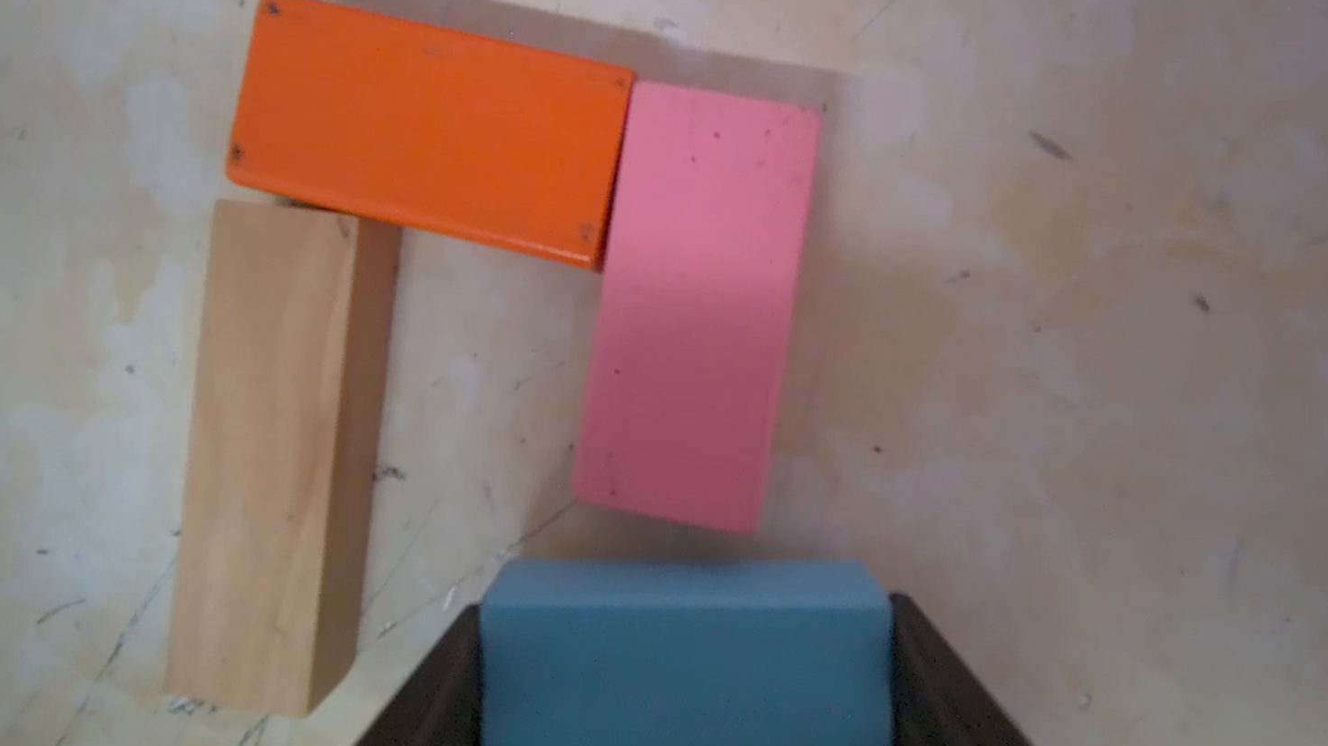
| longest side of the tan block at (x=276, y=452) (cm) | 7.5 |
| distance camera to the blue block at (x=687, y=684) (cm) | 8.1 |
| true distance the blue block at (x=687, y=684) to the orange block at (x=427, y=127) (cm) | 8.3 |
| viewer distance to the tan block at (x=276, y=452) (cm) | 9.7 |
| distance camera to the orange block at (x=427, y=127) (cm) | 9.4 |
